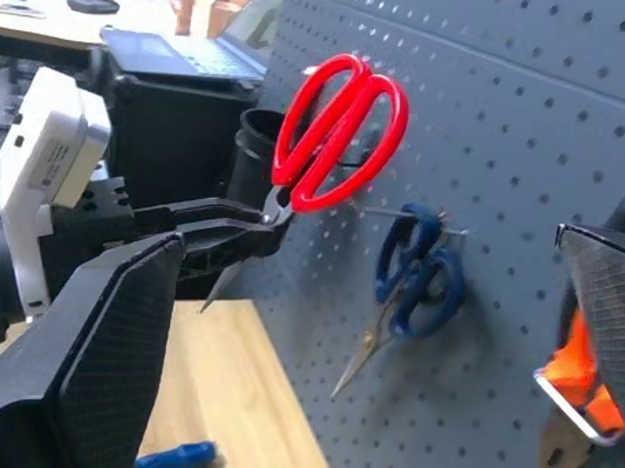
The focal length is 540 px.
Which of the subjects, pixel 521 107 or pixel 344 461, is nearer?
pixel 521 107

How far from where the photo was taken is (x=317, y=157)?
10.67 inches

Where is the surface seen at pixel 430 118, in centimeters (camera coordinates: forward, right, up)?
(37.7, 8.4, 8.2)

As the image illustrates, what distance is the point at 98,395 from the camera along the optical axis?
7.1cm

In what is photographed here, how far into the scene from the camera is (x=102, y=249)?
0.245 m

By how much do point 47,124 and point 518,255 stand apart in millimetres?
245

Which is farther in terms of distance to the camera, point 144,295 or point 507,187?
point 507,187

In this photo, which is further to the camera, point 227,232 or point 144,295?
point 227,232

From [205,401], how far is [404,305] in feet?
0.927

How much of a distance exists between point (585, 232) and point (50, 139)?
181 millimetres

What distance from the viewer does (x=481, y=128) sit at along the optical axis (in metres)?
0.331

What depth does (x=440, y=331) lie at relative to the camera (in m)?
0.365

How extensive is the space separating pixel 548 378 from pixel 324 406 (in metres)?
0.305

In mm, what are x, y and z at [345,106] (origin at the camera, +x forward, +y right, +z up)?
(272, 17, 65)

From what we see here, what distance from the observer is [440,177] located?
0.366 m

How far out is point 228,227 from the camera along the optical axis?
0.278m

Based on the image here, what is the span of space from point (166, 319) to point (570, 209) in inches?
9.45

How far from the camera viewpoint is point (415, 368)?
387 mm

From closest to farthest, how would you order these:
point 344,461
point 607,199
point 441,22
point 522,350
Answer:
point 607,199 → point 522,350 → point 441,22 → point 344,461

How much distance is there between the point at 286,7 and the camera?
63.2cm

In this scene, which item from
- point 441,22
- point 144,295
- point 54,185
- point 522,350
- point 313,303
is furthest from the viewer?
point 313,303

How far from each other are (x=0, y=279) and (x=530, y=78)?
0.284 m

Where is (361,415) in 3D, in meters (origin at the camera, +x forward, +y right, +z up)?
(0.454, 0.041, -0.150)
